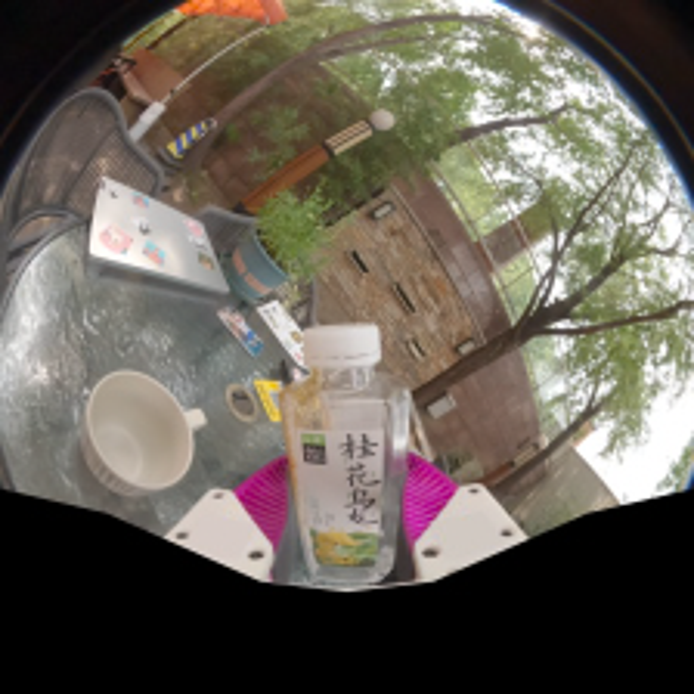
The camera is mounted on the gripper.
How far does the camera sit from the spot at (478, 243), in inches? about 121.9 inches
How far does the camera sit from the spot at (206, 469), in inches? about 9.9 inches
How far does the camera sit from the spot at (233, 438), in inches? about 12.7 inches
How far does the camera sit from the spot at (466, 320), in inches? about 134.9 inches
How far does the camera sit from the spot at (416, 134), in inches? about 83.7 inches
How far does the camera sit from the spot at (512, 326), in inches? about 131.5 inches
